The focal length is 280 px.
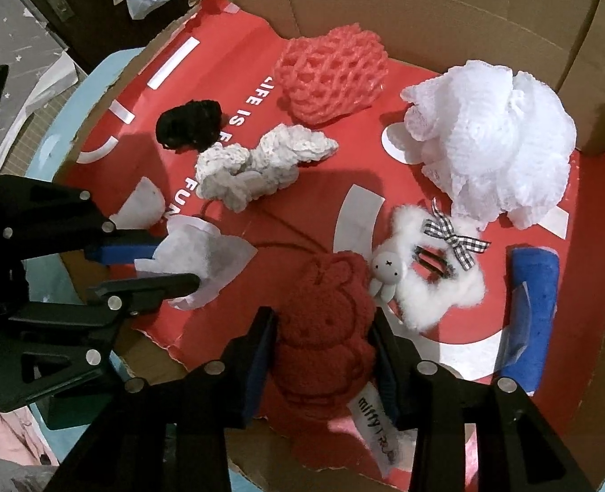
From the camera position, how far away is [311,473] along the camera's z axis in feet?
0.308

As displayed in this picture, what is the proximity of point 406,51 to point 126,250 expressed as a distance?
225 mm

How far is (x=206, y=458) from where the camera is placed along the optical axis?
0.148 ft

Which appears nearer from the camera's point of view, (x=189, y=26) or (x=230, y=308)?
(x=230, y=308)

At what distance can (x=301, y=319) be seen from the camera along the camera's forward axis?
0.103m

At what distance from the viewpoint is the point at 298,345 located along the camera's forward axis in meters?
0.098

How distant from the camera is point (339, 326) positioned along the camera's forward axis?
0.322 feet

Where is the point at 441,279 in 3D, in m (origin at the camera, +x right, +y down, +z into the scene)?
(0.063, 0.016, 0.114)

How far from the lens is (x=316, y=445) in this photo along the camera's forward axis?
0.110 metres

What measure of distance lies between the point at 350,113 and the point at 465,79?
8.9 centimetres

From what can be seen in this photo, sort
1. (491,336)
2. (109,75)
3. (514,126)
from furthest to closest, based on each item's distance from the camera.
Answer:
(109,75) > (491,336) > (514,126)

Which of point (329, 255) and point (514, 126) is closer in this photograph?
point (514, 126)

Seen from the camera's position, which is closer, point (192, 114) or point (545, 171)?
point (545, 171)

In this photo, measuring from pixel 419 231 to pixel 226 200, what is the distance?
9.4 centimetres

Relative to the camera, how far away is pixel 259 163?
0.141 m

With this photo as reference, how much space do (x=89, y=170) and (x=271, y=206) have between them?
0.156m

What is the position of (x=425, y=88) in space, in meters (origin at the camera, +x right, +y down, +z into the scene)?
(0.055, -0.072, 0.102)

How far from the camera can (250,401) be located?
0.071 m

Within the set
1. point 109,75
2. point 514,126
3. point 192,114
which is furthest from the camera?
point 109,75

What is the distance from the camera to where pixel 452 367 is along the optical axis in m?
0.112

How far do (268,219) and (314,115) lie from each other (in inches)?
2.50

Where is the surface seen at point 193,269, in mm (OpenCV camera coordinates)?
(-59, 13, 140)

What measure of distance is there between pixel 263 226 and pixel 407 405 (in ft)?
0.382
